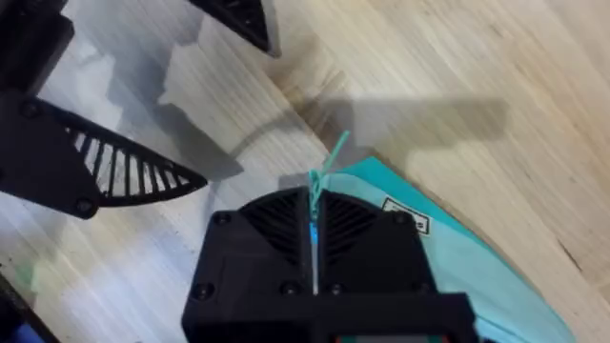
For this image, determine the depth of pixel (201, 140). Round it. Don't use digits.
twenty-seven centimetres
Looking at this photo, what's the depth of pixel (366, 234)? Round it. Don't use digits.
fifteen centimetres
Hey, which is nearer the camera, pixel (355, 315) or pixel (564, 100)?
pixel (355, 315)
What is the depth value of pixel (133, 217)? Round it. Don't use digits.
twenty-nine centimetres
